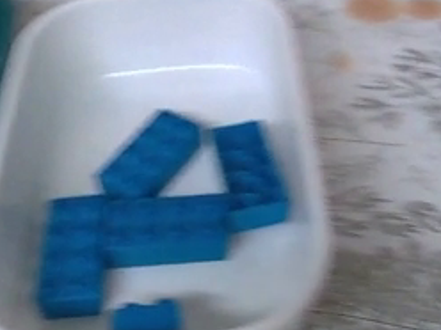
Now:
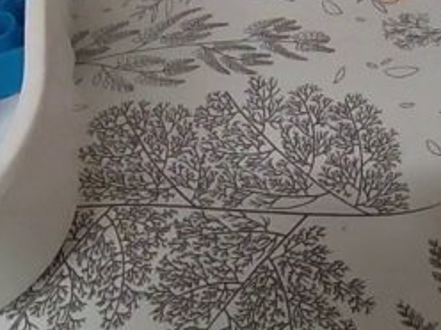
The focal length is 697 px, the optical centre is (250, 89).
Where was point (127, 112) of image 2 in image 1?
hidden
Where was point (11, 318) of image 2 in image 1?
out of view
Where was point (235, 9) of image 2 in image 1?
[392, 190]
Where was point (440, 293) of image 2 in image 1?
out of view
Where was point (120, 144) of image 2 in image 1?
hidden
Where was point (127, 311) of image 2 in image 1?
out of view
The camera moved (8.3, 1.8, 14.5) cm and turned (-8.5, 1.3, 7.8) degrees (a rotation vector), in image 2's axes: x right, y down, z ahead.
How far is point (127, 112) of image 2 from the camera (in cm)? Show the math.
Match in image 1: hidden, so can't triangulate
Depth by eye ≈ 24.3 cm
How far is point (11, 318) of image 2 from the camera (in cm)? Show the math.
Match in image 1: out of view, so can't triangulate
Depth by eye ≈ 20.2 cm
